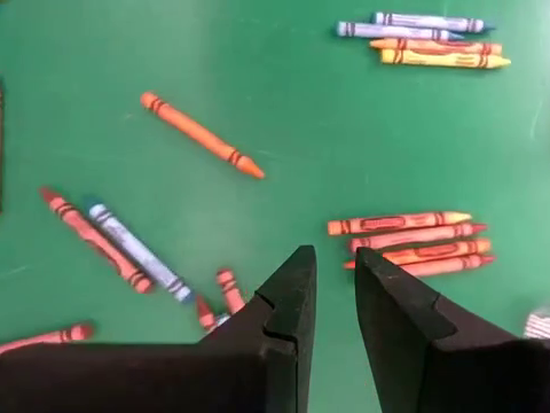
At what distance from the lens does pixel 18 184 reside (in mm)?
242

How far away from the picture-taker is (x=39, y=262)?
0.234 metres

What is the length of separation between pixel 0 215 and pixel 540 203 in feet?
1.128

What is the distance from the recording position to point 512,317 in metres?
0.224

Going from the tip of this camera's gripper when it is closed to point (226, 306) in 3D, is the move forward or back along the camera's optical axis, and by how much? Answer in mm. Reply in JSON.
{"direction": "forward", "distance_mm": 119}

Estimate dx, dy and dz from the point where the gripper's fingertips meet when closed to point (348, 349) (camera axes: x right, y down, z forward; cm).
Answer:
(2.5, 6.9, 11.5)

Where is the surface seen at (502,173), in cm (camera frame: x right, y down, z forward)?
(15.4, -2.2, 23.8)

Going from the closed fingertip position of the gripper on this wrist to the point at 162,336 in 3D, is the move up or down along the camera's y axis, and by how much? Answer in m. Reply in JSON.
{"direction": "down", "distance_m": 0.059}

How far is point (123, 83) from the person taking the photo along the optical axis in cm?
25.2

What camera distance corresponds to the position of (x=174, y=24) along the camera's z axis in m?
0.258

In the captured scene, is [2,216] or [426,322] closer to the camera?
[426,322]

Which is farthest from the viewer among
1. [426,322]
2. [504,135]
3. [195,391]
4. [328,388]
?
[504,135]

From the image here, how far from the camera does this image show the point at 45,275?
232 millimetres

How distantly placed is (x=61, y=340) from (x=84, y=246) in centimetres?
5.4

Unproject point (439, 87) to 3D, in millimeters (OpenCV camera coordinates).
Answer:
(114, -82, 249)

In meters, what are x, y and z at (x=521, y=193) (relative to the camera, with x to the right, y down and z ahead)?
(0.166, -0.009, 0.236)

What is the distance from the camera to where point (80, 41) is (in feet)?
0.842

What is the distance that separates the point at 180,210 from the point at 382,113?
0.481ft

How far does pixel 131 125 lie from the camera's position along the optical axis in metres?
0.247

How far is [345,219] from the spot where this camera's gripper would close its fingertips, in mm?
130

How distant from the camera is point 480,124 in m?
0.244

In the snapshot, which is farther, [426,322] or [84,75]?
[84,75]

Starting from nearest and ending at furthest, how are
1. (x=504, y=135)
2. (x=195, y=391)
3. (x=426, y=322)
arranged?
(x=195, y=391) < (x=426, y=322) < (x=504, y=135)

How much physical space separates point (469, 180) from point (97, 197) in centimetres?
23.9

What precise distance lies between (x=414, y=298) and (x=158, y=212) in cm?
19.4

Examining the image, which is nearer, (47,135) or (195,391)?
(195,391)

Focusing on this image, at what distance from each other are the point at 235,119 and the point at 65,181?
0.367 feet
